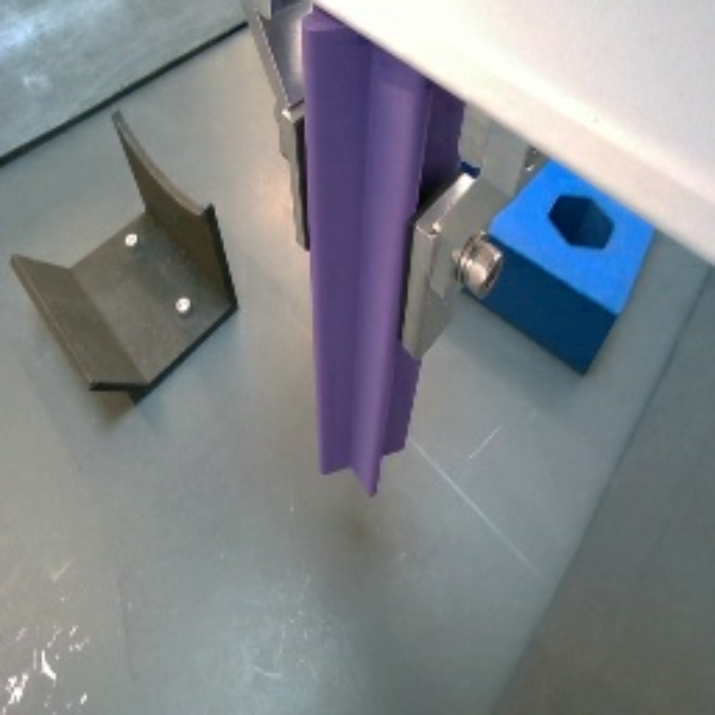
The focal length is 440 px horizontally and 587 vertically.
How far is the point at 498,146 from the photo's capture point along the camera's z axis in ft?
0.292

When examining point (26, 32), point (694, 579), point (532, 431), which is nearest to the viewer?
point (694, 579)

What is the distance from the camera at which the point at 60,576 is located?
24.5 cm

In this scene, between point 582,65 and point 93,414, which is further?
point 93,414

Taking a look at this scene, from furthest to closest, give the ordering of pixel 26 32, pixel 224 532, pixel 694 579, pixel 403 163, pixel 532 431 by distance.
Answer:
1. pixel 26 32
2. pixel 532 431
3. pixel 224 532
4. pixel 694 579
5. pixel 403 163

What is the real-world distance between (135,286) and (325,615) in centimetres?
23.1

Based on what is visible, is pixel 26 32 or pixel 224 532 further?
pixel 26 32

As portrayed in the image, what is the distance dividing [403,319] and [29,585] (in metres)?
0.248

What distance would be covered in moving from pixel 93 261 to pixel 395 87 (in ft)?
1.067

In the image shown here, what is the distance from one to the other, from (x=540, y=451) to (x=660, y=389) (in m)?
0.086

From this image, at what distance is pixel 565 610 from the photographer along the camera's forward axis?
218 millimetres

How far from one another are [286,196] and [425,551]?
0.254 meters

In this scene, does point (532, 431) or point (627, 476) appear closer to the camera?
point (627, 476)

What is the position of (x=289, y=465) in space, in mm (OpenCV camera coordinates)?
(-38, 51, 273)

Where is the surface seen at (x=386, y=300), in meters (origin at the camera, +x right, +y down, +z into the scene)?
(0.011, -0.013, 0.132)

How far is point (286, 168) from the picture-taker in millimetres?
402

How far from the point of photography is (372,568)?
0.245m

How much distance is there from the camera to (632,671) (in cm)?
18.2

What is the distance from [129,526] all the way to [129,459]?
0.112 feet

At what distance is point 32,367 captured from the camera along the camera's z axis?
0.309m

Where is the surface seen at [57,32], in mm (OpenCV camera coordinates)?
(-291, -243, 431)

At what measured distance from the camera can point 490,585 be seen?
0.239 m

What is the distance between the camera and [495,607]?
0.234 m
